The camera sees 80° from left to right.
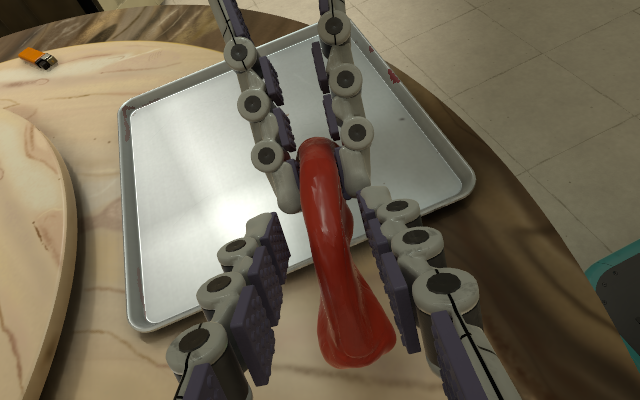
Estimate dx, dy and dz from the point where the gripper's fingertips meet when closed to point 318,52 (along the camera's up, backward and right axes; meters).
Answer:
(0.083, -0.022, -0.002)

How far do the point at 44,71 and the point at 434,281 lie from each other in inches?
28.07

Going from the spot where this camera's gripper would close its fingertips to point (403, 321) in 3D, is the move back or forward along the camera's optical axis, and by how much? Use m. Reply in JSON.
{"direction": "back", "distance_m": 0.051}

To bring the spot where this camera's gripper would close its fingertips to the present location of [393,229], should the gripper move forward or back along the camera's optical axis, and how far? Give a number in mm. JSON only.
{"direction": "back", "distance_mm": 27}

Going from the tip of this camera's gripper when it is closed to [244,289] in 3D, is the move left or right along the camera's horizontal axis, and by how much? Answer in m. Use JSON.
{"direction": "left", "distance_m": 0.023}

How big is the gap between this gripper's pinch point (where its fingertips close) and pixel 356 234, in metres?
0.180

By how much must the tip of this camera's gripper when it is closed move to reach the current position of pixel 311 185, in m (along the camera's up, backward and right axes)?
(0.023, -0.006, -0.005)

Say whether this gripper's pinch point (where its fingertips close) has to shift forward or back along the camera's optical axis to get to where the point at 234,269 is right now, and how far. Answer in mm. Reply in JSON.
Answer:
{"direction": "back", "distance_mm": 21}

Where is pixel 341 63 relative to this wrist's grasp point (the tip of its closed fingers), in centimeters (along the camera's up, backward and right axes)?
(7.8, -2.3, 0.8)

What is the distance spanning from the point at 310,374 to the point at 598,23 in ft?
5.915

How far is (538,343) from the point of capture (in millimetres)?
256

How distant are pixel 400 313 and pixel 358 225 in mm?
233

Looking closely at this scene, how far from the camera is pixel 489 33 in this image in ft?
5.163

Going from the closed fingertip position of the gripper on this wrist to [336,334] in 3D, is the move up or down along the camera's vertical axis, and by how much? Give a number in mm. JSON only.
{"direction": "down", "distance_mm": 33}

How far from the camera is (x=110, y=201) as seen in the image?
0.410 meters

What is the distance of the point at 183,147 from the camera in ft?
1.414

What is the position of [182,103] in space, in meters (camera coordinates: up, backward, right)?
(0.119, -0.476, -0.170)

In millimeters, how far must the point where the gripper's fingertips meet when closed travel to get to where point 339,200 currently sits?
19

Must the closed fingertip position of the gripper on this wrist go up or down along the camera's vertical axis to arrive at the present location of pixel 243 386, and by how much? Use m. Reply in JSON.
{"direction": "down", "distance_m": 0.031}

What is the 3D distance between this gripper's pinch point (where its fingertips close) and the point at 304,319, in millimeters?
167
